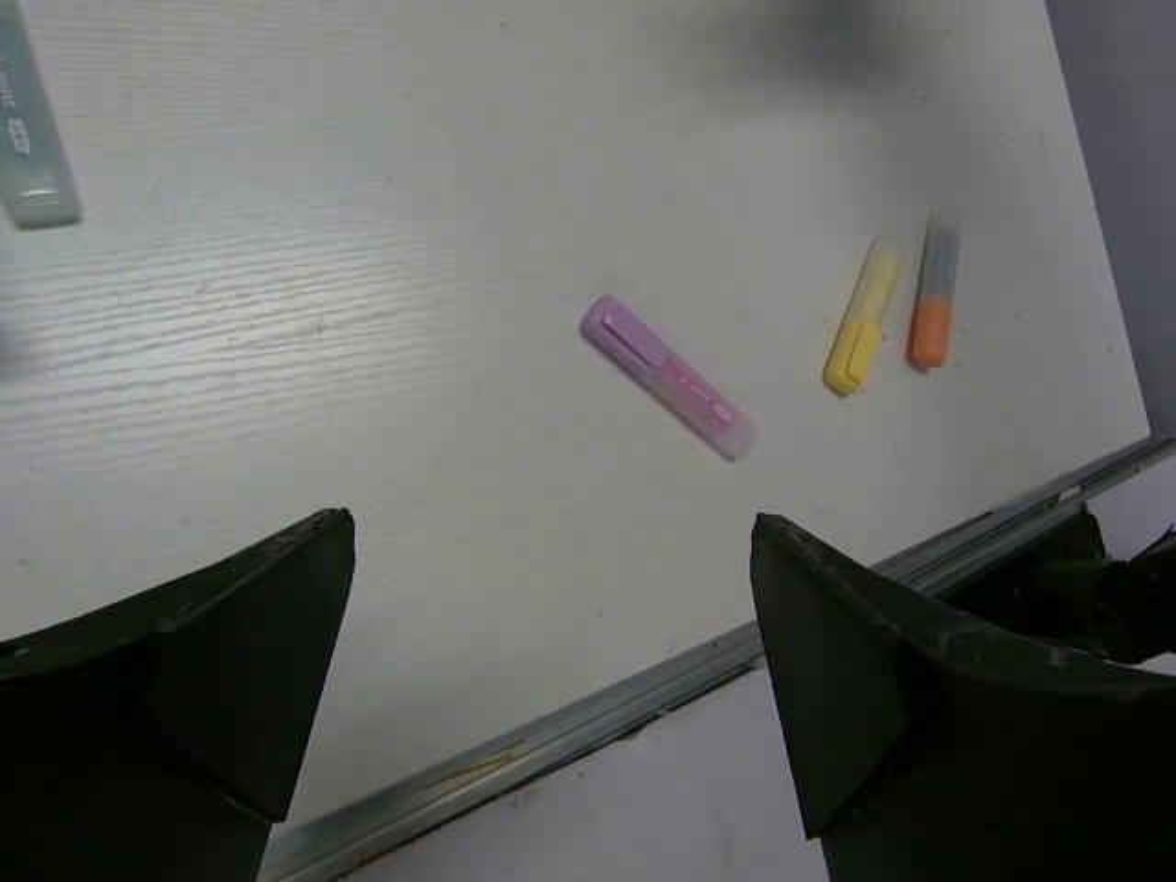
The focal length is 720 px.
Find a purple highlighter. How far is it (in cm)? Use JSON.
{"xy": [610, 326], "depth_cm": 36.3}
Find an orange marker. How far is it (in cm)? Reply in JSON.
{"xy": [941, 252], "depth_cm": 49.3}
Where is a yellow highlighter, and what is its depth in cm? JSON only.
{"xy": [859, 331], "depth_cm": 44.6}
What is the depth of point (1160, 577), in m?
0.40
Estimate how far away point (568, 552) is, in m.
0.36
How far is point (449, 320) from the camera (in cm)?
34.1
